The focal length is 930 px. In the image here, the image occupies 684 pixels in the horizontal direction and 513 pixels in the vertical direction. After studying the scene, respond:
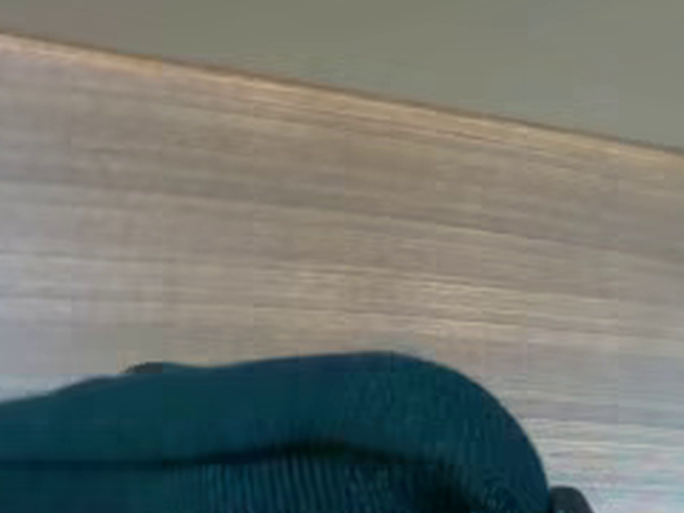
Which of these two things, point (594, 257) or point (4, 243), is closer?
point (4, 243)

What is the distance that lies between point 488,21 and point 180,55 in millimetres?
212

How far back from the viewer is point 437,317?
2.062ft

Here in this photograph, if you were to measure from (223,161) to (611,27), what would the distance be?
0.273 metres

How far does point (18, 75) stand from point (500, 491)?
60.1 centimetres

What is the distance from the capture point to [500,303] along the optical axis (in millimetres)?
643

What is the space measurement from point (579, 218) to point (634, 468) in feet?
0.621

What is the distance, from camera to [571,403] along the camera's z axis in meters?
0.624

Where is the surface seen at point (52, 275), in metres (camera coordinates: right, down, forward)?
(-0.165, 0.010, 0.588)

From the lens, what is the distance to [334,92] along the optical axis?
0.681 meters

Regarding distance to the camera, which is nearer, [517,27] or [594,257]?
[517,27]

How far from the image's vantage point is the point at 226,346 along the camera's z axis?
592 mm

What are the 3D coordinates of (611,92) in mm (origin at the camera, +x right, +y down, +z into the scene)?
(200, -122, 661)

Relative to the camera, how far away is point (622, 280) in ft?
2.203

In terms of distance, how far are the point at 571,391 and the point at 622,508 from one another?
8.4cm

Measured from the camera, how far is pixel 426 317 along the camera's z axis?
2.055 feet

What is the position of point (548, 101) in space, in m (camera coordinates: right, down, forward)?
(0.155, -0.116, 0.676)

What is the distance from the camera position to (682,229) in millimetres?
703

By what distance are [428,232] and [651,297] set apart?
178 mm

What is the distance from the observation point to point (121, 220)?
23.99 inches
